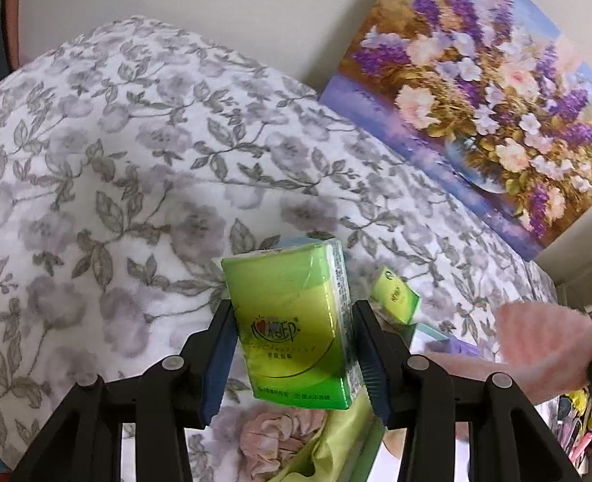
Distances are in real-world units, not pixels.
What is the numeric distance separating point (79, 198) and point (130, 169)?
6.7 centimetres

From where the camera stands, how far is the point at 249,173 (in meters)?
0.354

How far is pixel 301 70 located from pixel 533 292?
0.692 m

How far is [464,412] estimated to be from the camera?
0.065 m

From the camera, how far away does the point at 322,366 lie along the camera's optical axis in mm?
100

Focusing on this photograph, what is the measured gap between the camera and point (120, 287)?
23.4cm

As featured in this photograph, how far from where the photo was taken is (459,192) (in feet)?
1.671

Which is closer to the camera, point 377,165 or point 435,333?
point 435,333

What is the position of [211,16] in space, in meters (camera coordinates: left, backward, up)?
(0.174, -0.458, 0.461)

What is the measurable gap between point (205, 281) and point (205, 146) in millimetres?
178

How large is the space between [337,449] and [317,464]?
0.114 feet

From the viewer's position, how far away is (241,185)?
1.047 feet

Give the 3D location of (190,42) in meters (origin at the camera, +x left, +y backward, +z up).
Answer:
(0.209, -0.461, 0.394)

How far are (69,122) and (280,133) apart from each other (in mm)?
307

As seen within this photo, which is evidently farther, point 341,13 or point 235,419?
point 341,13

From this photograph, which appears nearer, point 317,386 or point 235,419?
point 317,386

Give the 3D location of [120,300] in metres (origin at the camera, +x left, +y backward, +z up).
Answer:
(0.158, -0.228, -0.054)

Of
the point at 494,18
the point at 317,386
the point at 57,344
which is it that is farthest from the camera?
the point at 494,18

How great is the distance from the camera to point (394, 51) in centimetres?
39.0

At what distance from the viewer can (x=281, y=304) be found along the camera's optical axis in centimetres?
10.3

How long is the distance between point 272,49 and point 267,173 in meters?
0.312

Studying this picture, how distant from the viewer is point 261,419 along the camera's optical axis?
217 mm

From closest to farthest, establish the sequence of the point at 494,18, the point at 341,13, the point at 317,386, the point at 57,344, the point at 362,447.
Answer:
1. the point at 317,386
2. the point at 57,344
3. the point at 362,447
4. the point at 494,18
5. the point at 341,13
